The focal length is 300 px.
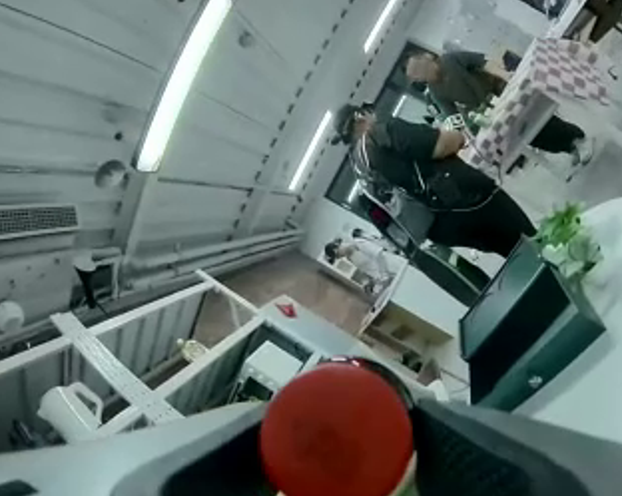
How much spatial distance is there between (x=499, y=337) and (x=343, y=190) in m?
4.399

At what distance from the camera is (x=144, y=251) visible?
9.056 feet

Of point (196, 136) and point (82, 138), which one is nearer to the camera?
point (82, 138)

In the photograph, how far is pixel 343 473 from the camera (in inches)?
2.45

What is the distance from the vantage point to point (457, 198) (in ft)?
3.627

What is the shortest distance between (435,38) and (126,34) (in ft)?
15.411

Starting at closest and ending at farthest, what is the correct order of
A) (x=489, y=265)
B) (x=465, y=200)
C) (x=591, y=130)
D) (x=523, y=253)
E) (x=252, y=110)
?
(x=523, y=253) < (x=465, y=200) < (x=591, y=130) < (x=489, y=265) < (x=252, y=110)

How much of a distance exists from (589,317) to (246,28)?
9.773ft

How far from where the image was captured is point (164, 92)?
62.87 inches

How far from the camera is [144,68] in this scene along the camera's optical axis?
1.760 metres

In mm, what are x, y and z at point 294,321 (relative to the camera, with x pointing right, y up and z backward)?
(-125, -522, -2097)

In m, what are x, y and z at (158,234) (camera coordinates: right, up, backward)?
(-1.506, 0.137, -2.846)

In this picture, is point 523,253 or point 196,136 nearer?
point 523,253

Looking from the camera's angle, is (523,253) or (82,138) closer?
(523,253)

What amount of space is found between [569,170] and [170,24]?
3.046 metres

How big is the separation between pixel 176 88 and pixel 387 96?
390.4 centimetres

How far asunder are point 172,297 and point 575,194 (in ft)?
8.760

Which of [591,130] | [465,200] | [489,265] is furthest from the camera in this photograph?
[489,265]

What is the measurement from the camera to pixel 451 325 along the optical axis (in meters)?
2.525

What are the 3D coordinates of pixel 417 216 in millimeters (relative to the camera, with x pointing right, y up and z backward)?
(436, 133, -1176)

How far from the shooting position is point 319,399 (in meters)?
0.069

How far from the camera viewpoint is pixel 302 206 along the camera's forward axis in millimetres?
4881

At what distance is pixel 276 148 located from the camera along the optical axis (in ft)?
12.647
